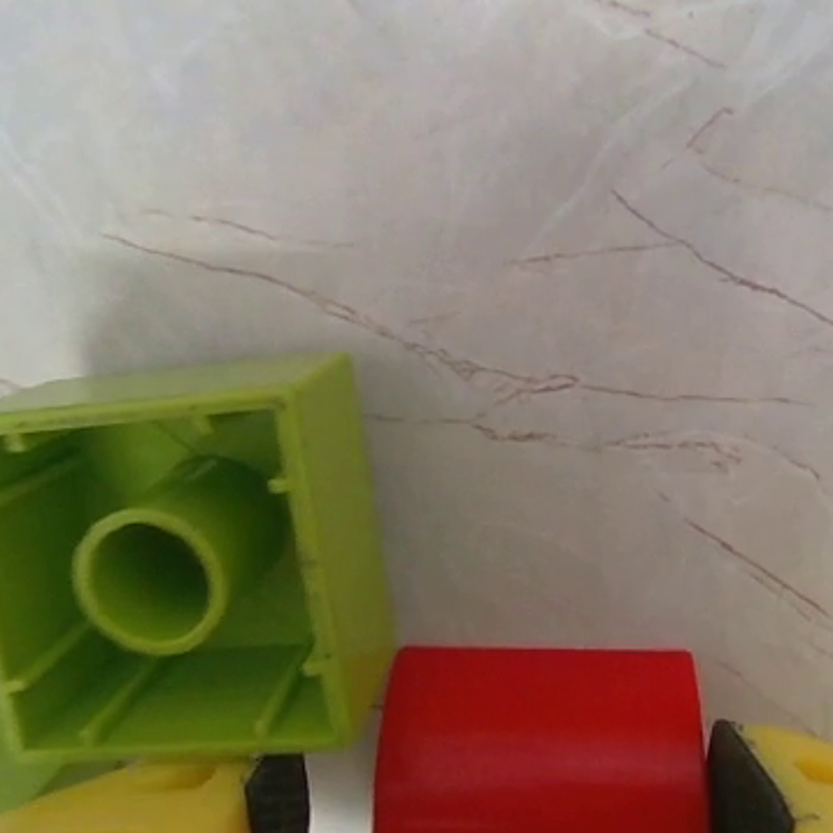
1. In the camera's view, which way would the upturned green brick at pixel [161, 552] need to slide to line up with the red brick at pixel [543, 787]: right or left?
1) right 2) left
1
2. Placing cropped thumbnails of the upturned green brick at pixel [161, 552] and the red brick at pixel [543, 787] side by side in their original left-to-right order, which would be at the left end, the upturned green brick at pixel [161, 552] or the red brick at pixel [543, 787]?
1) the red brick 2) the upturned green brick
2
